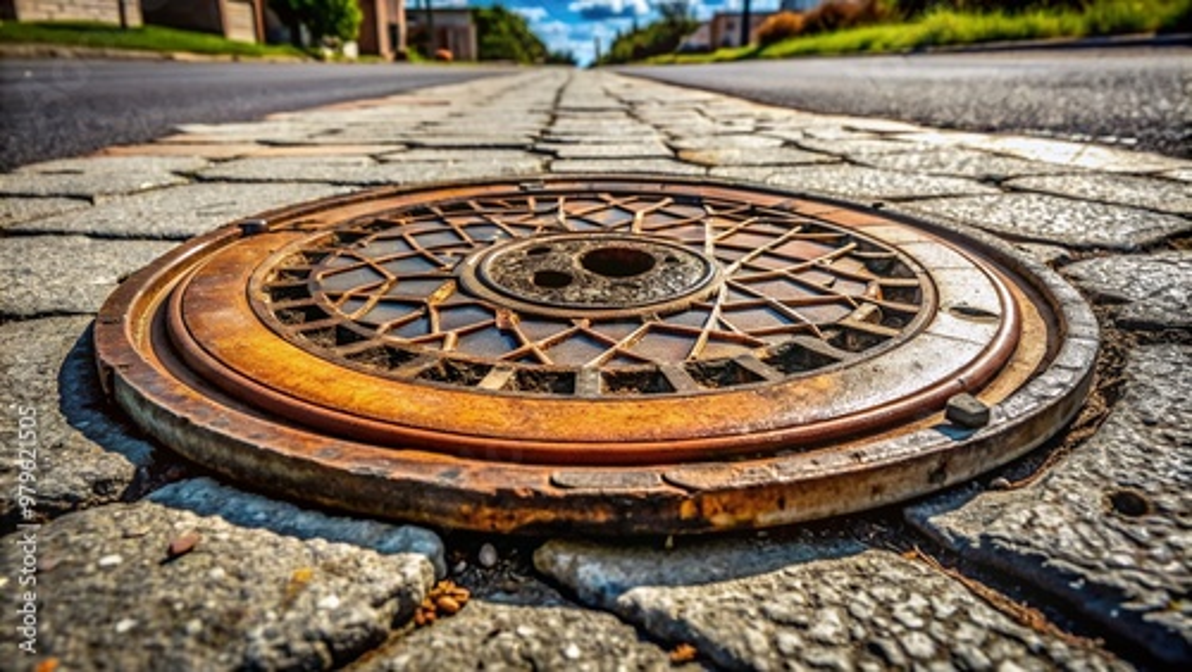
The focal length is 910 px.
<question>ok so the metal manhole cover near (597, 356) or the manhole cover frame, which is the big one
[A] the manhole cover frame
[B] the metal manhole cover</question>
<answer>B</answer>
<question>Depth of the metal manhole cover near (597, 356) from the viewer?
[A] 77.5 centimeters
[B] 121.9 centimeters</question>
<answer>A</answer>
<question>Camera distance of the manhole cover frame?
[A] 57.8 centimeters
[B] 28.3 centimeters</question>
<answer>A</answer>
